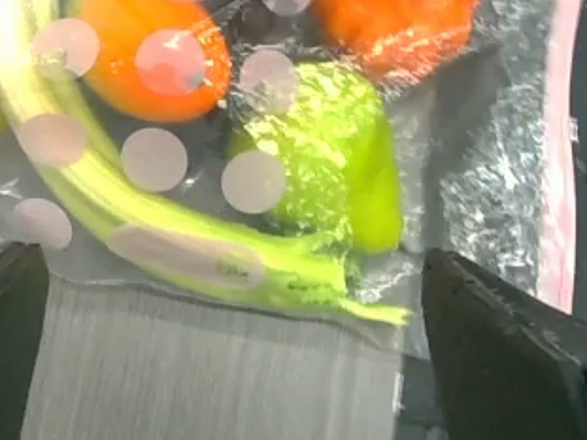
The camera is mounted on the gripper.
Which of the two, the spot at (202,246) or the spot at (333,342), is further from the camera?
the spot at (333,342)

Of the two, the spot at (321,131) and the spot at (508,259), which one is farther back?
the spot at (508,259)

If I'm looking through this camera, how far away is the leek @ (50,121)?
~11.2 inches

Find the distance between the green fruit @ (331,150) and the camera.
~11.9 inches

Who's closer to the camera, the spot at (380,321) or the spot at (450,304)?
the spot at (450,304)

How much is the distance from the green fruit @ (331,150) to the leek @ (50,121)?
~4.4 inches

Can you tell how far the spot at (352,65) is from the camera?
~12.4 inches

